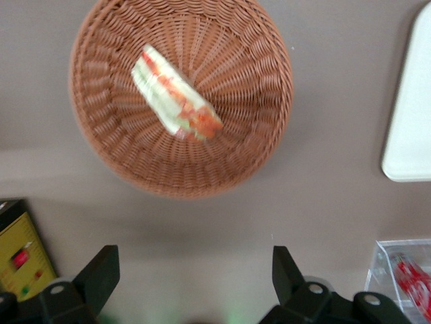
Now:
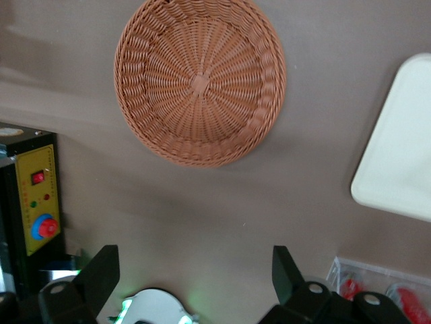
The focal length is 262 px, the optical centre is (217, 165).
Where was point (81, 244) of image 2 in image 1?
hidden
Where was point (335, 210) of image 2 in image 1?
[369, 194]
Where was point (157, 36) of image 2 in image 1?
[116, 52]
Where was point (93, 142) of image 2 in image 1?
[75, 195]
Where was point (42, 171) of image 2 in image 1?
[23, 249]
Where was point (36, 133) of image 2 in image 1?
[2, 206]
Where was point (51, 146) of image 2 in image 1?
[25, 214]
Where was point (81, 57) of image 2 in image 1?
[28, 101]
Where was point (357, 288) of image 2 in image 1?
[414, 271]
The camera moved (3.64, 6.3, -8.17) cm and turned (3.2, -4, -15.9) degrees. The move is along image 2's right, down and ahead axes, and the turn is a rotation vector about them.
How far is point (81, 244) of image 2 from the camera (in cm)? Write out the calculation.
Match in image 1: hidden, so can't triangulate
Estimated depth ~ 66.8 cm
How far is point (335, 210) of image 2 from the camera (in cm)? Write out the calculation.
Match in image 1: (369, 194)
Lens distortion: small
With the camera's turn undone = (369, 194) rotated by (-3.2, 4, 15.9) degrees = (380, 256)
Disparity in y = 256 - 210 = 46 px
Pixels from centre = 256 - 165 = 91 px
Depth = (focal length * move down - pixels from centre * move ahead) / disparity = (262 * 6.3 - 91 * (-8.17)) / 46 = (1650.6 - (-743.47)) / 46 = 2394.07 / 46 = 52.0 cm
